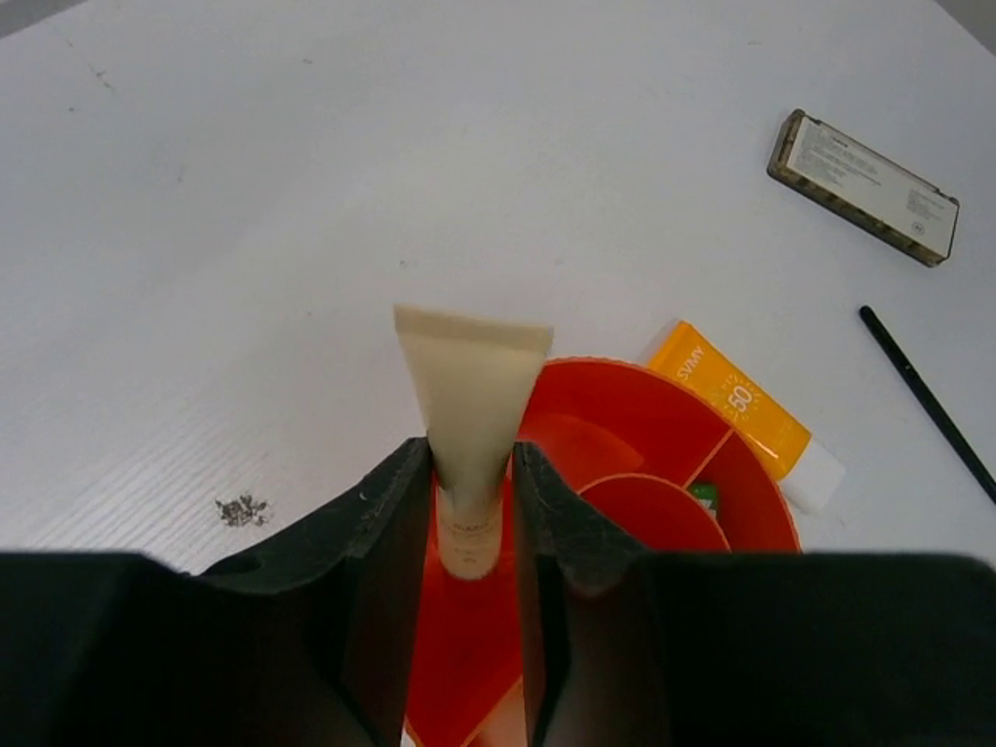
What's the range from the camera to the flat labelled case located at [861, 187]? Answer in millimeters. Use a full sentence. The estimated depth of the flat labelled case located at [861, 187] from the camera is 380 mm.
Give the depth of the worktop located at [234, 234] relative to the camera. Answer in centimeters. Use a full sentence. The z-distance from the camera to the worktop located at [234, 234] is 29.4 cm.
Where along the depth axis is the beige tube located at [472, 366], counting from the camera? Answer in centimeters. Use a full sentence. Along the camera's viewing axis, the beige tube located at [472, 366] is 12.1 cm out.
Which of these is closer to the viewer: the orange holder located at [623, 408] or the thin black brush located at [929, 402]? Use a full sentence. In this photo, of the orange holder located at [623, 408] and the thin black brush located at [929, 402], the one closer to the camera is the orange holder.
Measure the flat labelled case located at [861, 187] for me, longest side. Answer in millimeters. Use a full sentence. The real-world length of the flat labelled case located at [861, 187] comes to approximately 131 mm.
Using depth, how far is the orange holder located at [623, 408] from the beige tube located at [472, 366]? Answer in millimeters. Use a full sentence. From the orange holder located at [623, 408] to the beige tube located at [472, 366] it is 138 mm.
